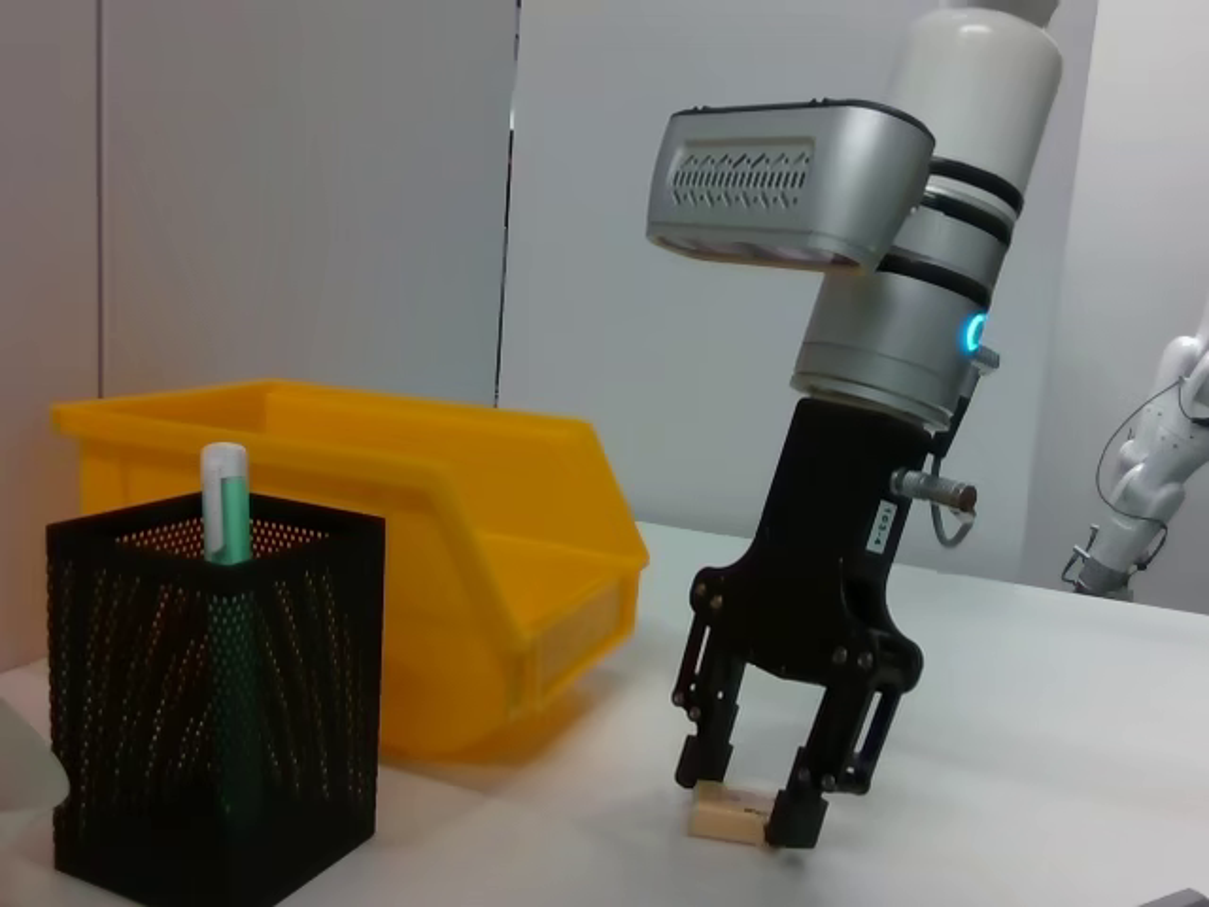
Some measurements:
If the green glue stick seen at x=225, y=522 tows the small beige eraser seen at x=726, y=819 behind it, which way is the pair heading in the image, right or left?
Left
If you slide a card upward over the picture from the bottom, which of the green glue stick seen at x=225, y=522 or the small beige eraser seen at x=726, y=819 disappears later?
The green glue stick
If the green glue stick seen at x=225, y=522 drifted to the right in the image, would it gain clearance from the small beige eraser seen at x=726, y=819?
No
